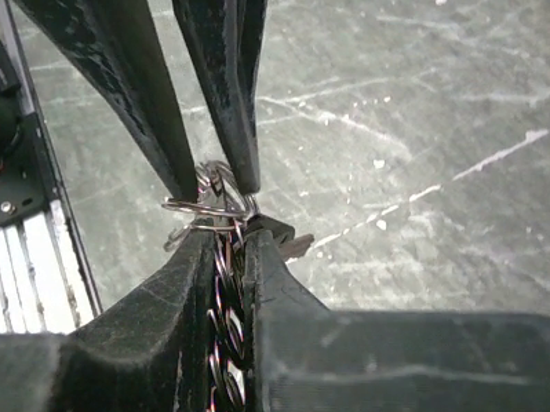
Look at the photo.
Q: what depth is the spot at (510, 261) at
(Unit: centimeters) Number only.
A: 45.6
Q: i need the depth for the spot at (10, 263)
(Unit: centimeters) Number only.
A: 50.8
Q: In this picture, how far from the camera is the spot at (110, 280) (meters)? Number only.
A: 0.491
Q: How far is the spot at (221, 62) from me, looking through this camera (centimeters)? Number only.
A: 12.8
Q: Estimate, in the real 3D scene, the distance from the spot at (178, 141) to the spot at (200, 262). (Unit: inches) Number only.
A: 1.8
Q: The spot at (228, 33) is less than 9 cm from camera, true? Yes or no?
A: No
